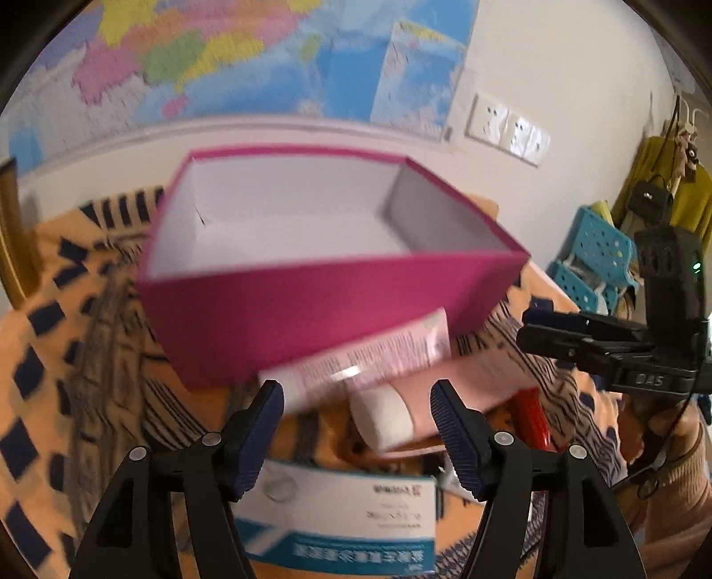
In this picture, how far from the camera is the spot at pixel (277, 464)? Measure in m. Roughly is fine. 0.14 m
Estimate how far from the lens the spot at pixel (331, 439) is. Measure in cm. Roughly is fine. 17 cm
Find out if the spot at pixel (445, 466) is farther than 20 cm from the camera no
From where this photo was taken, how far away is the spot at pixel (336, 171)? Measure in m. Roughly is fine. 0.33 m
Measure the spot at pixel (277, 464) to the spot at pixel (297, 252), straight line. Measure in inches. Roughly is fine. 9 in
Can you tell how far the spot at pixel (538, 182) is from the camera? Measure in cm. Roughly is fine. 50 cm
